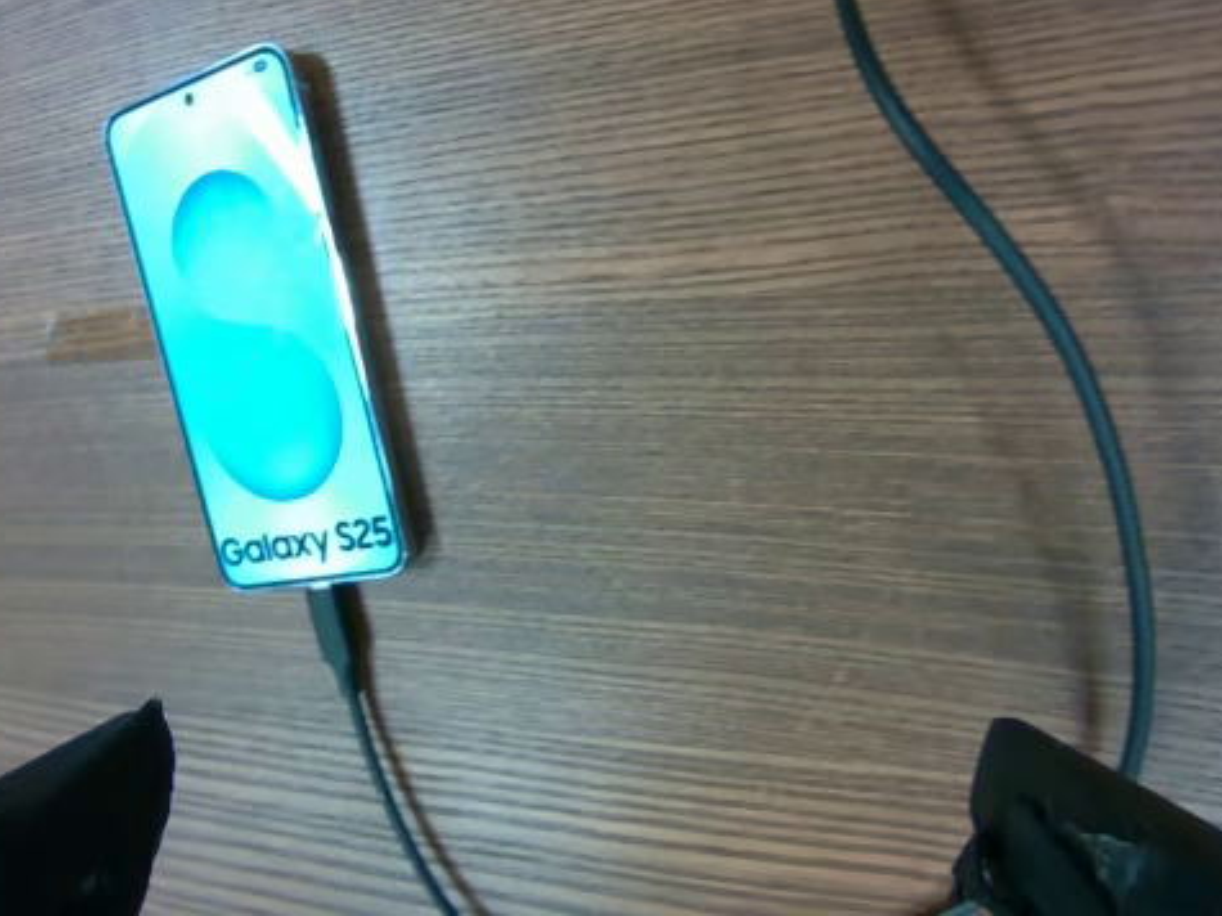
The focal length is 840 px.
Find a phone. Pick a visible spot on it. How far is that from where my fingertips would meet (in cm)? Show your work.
Where the fingertips would meet: at (571, 757), depth ~ 9.5 cm
Phone: at (212, 145), depth ~ 22.9 cm
Ahead = object depth - fingertip depth = 22.9 - 9.5 = 13.4 cm
Right of the fingertips ~ -10.0 cm
Down from the fingertips ~ -11.9 cm
Total distance = sqrt(ahead**2 + right**2 + down**2) = sqrt(13.4**2 + (-10.0)**2 + (-11.9)**2) = 20.5 cm
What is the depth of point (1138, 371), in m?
0.173
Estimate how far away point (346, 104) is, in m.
0.224
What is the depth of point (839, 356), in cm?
19.3
